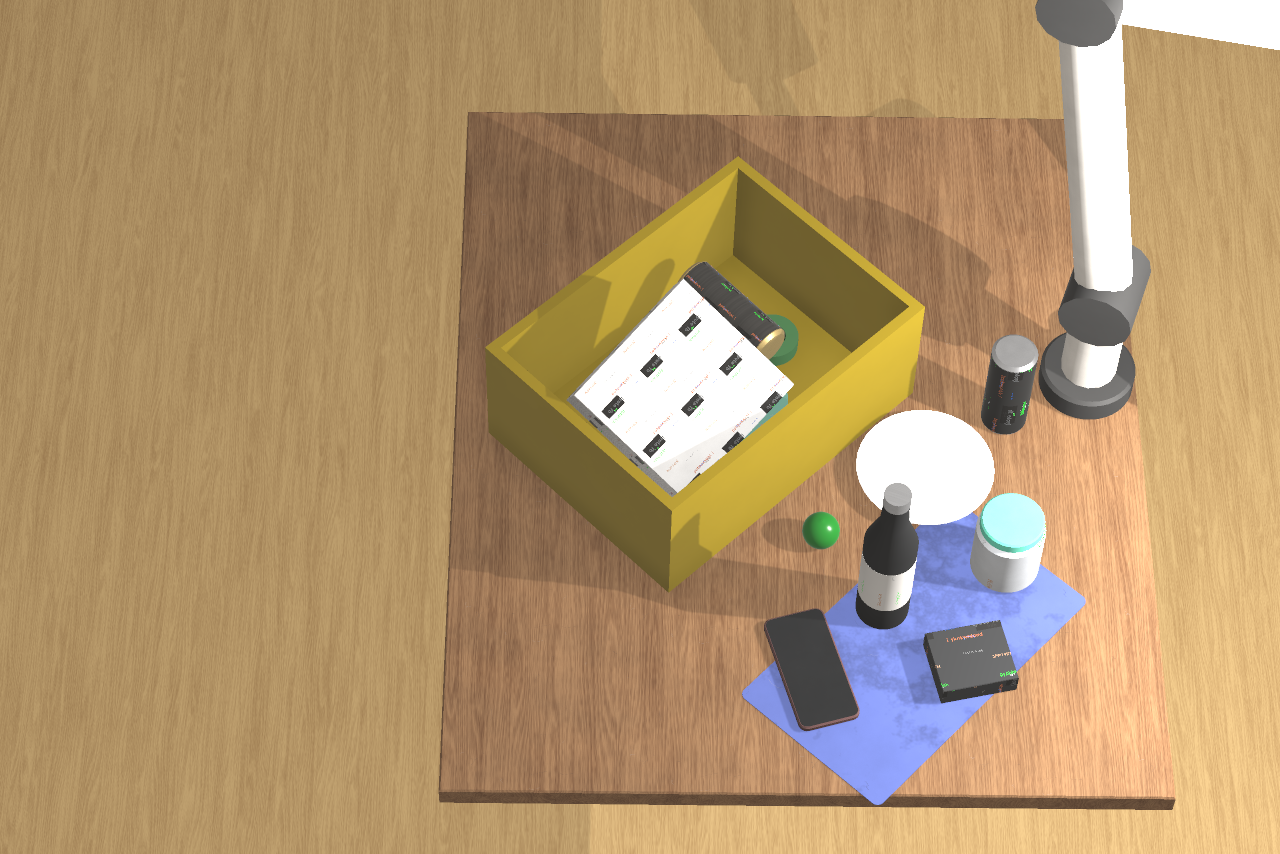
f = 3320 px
What's the distance to the bottle at (888,562) from the camera position, in feet?
11.8 ft.

How much distance lies between the ball at (820,530) and the jar at (1008,543), point to point, in feet?
0.7 ft.

Compute the depth of the ball at (820,530) in camera coordinates. [feet]
12.3 ft.

From the viewpoint of this shot, is the spot at (599,279) under 8 ft away? Return a boolean.
False

Which of the spot at (237,824) and the jar at (1008,543) is at the greater distance from the camera?
The spot at (237,824).

